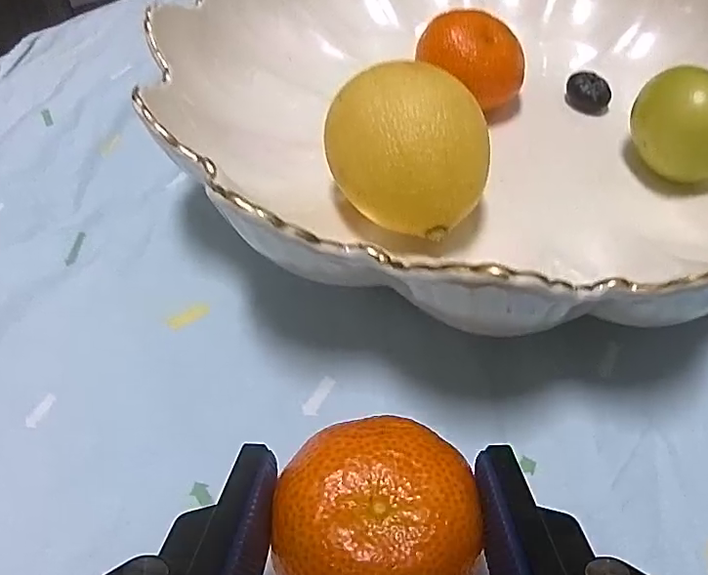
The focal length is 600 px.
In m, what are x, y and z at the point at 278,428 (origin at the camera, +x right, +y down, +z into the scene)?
(-0.023, 0.042, 0.175)

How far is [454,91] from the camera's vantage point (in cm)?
18.4

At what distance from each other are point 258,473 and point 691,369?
0.150 metres

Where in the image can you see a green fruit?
(686, 124)

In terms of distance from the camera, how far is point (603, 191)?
0.722 ft

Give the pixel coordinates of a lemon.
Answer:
[407, 143]

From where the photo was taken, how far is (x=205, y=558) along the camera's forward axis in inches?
3.04

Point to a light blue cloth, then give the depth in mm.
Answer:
(70, 329), 199 mm

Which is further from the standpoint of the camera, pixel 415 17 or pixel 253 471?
pixel 415 17

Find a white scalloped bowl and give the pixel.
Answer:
[705,270]

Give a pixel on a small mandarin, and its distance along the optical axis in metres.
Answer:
[473, 56], 0.226 metres

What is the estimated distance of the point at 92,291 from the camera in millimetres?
208

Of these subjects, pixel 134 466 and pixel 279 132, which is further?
pixel 279 132

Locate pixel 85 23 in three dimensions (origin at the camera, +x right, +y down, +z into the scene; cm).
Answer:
(-18.1, -17.8, 34.8)

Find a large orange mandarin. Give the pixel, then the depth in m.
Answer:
(378, 524), 0.097 m

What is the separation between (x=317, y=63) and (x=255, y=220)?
16.2 cm

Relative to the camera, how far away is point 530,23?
0.287 meters

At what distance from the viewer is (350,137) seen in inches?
7.18

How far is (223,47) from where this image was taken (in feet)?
0.778

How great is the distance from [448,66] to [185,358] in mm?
151

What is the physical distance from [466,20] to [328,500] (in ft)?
0.662

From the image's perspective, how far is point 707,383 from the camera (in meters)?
0.173
